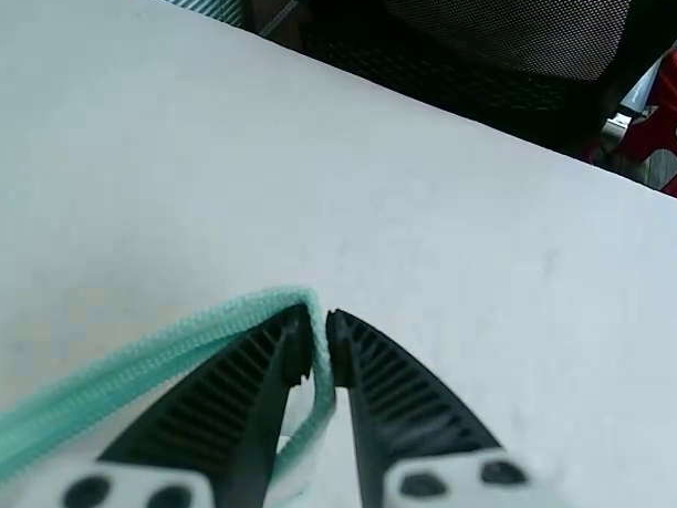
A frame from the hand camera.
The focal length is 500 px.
I wonder if the point at (478, 280) is further away from the camera than the point at (312, 342).
A. No
B. Yes
Answer: B.
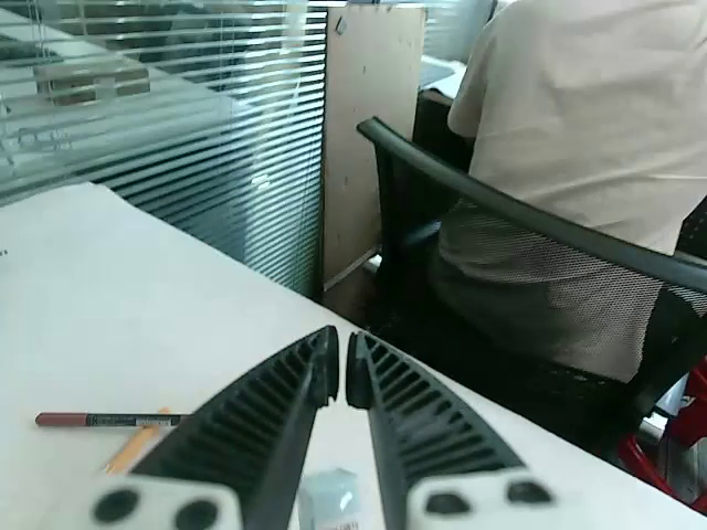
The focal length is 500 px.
I wonder if the point at (159, 236) is further away from the camera than the point at (675, 430).
A. Yes
B. No
Answer: B.
